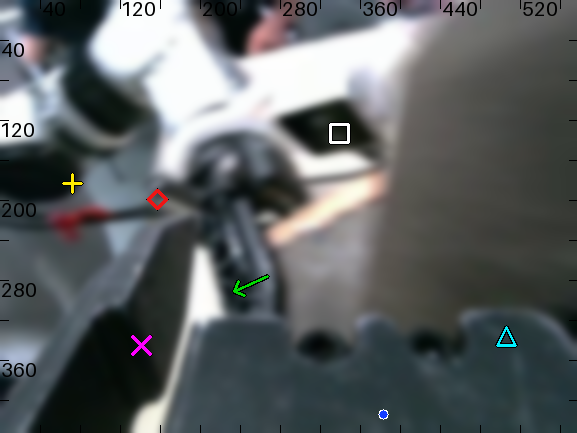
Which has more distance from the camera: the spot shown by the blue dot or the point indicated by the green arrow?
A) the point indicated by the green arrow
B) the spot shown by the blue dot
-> A
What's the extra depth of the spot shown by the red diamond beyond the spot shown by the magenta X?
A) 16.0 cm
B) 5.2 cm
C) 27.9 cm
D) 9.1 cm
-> D
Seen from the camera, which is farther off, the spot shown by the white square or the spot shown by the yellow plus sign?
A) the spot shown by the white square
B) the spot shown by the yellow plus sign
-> B
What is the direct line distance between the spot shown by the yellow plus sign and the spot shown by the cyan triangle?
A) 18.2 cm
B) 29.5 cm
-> B
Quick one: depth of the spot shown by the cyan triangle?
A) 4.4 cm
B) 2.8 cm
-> A
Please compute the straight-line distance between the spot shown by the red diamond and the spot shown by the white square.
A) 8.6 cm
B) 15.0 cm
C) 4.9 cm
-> A
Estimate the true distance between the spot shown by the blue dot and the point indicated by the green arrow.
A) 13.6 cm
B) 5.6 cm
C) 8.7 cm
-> C
